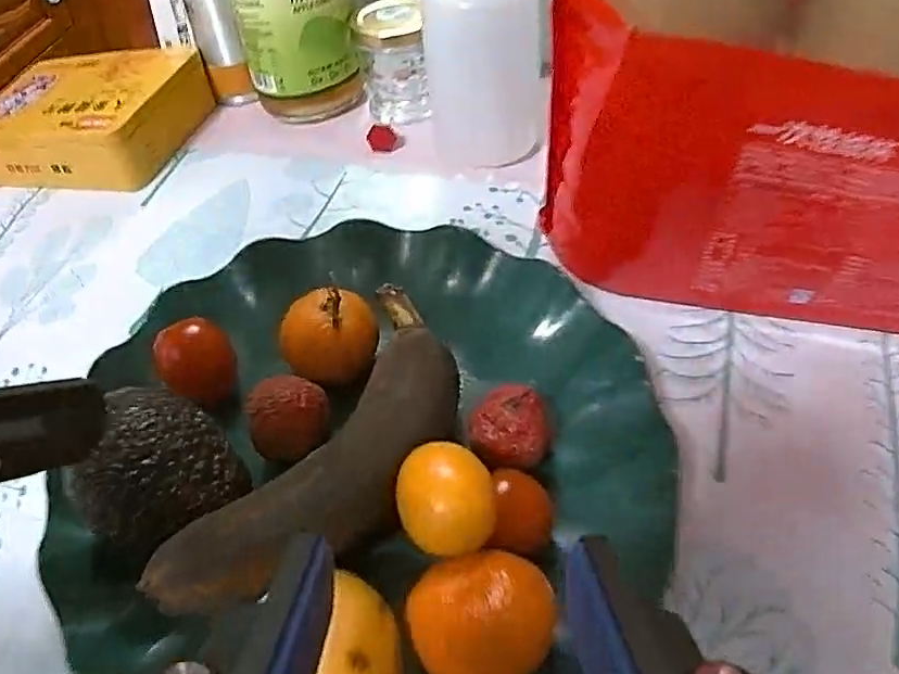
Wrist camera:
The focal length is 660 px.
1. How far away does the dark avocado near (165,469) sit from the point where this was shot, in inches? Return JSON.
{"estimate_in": 7.7}
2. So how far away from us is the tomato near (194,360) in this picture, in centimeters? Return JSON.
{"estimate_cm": 25.0}
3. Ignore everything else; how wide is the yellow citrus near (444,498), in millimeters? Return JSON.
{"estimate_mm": 30}
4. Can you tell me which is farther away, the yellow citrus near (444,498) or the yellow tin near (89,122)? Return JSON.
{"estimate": "yellow tin"}
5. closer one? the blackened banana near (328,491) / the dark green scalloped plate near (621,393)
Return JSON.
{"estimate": "blackened banana"}
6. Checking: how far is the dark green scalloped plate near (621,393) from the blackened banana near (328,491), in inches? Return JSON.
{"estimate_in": 4.4}
